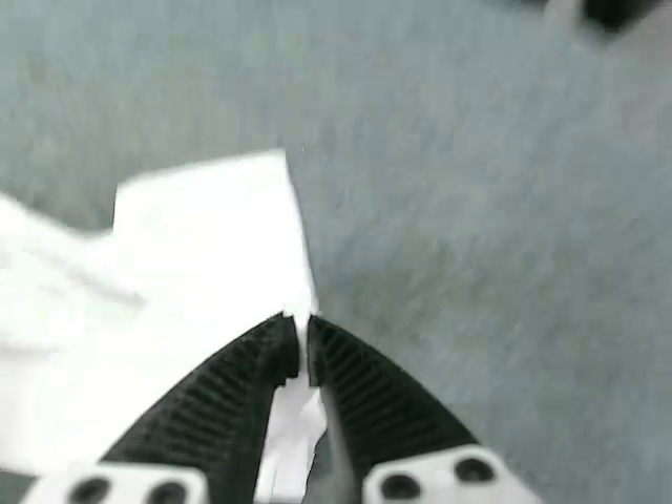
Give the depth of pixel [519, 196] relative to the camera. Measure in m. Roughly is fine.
0.33

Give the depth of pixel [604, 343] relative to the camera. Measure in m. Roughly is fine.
0.33

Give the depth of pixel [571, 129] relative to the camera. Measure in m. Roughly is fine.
0.34

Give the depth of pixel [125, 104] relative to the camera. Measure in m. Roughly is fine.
0.31

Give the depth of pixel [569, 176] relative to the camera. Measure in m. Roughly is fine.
0.33

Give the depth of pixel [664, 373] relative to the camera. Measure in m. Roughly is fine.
0.33

